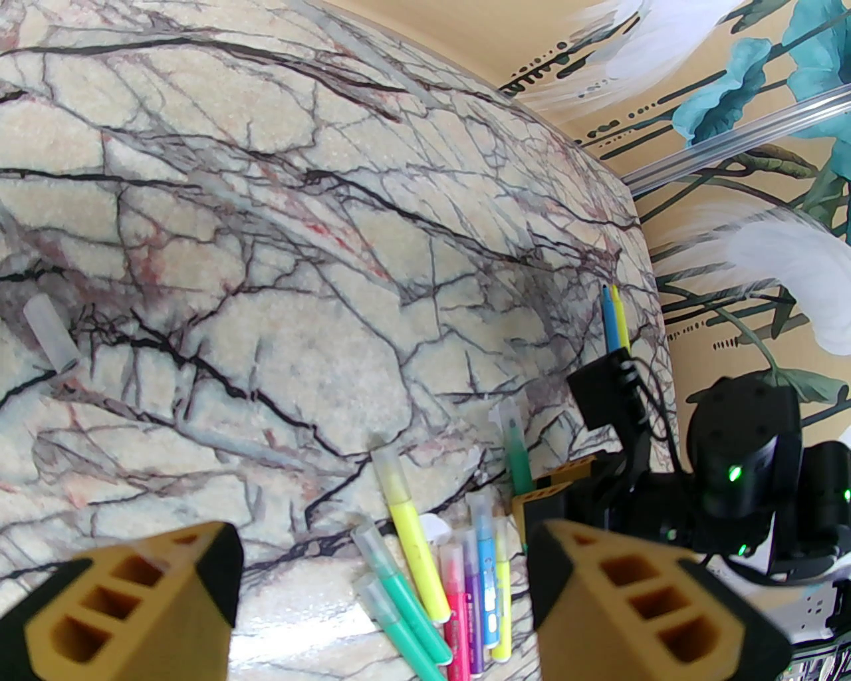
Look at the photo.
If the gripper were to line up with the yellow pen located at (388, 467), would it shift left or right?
My answer: right.
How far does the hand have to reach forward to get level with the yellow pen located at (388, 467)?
Estimated 12.9 cm.
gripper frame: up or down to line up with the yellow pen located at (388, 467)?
It's down.
